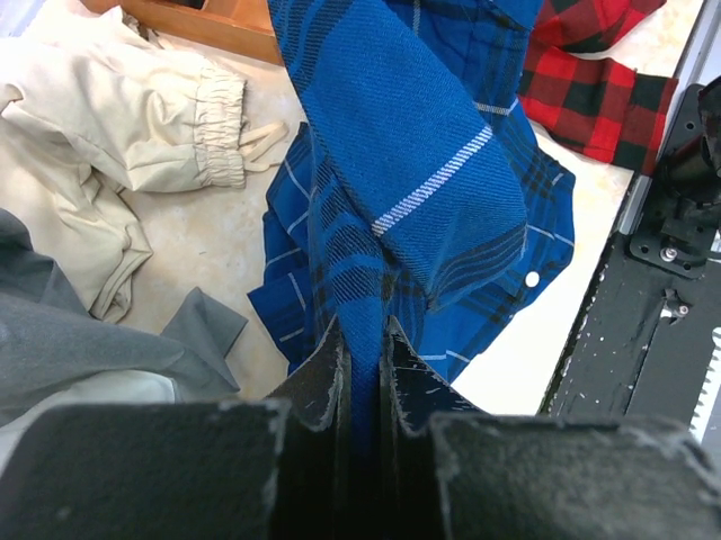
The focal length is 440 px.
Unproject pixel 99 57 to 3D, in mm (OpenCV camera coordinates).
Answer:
(-260, -207, 423)

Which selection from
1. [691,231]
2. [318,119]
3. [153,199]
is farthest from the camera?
[153,199]

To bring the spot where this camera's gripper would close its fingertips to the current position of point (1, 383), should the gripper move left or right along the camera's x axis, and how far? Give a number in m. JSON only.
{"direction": "left", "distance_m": 0.155}

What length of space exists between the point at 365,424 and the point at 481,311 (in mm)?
293

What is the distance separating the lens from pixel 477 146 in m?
0.113

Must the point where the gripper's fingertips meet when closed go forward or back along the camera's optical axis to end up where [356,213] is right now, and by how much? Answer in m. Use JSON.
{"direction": "back", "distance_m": 0.028}

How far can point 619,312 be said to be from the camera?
41.2 cm

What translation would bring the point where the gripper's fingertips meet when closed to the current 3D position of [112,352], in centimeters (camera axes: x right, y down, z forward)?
(-13.8, 2.5, 8.5)

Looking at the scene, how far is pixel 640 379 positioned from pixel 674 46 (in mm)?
356

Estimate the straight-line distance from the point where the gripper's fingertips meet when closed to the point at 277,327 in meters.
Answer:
0.264

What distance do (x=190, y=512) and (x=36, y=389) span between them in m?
0.245

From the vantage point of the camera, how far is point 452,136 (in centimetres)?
11.2

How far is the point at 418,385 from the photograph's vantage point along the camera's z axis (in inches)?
3.46

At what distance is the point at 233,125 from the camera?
446mm

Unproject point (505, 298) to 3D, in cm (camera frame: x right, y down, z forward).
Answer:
(12.2, 2.5, 38.7)

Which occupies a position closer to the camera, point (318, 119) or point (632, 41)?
point (318, 119)

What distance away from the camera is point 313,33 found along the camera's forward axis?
11.3 cm

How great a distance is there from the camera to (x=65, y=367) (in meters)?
0.209

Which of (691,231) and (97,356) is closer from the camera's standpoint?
(97,356)

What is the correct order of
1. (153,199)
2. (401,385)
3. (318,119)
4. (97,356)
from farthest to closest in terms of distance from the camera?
(153,199), (97,356), (318,119), (401,385)

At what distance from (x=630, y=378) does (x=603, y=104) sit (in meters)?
0.272

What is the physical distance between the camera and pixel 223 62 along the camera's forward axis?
1.631 feet

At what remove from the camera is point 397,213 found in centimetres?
11.7

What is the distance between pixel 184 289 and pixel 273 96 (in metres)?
0.231

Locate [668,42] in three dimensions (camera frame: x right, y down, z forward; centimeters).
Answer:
(32.5, -24.6, 46.8)

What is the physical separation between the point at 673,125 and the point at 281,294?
0.428m

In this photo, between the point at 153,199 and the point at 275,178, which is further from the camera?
the point at 153,199
